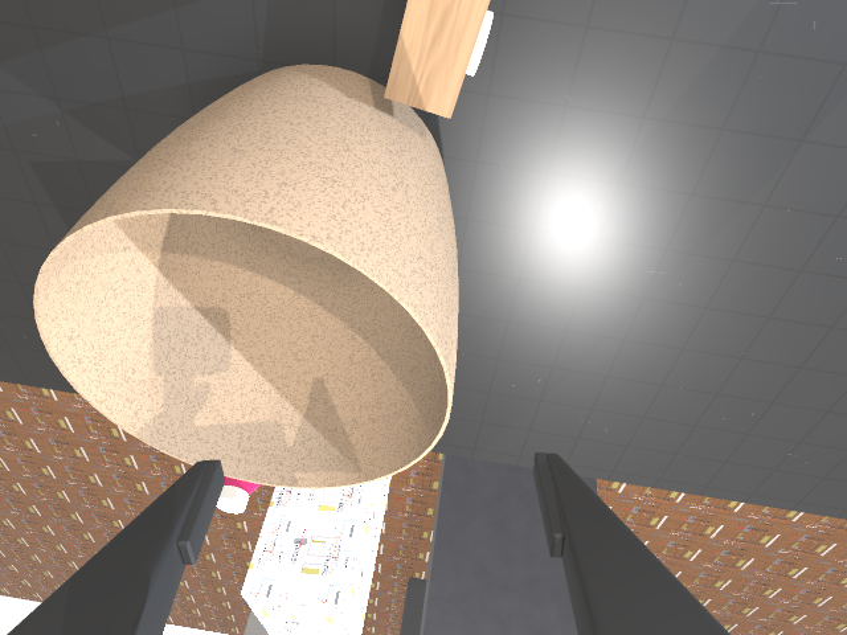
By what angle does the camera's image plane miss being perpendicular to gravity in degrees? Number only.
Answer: 46
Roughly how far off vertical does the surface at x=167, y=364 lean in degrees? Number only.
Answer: 4
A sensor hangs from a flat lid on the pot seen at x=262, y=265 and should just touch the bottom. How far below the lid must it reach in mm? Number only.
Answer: 201
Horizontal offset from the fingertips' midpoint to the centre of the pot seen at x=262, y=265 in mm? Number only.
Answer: 204
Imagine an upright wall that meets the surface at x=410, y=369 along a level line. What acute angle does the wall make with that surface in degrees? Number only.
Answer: 5
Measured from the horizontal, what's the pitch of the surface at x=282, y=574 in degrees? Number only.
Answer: 90
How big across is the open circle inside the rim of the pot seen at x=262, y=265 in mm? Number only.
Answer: 230
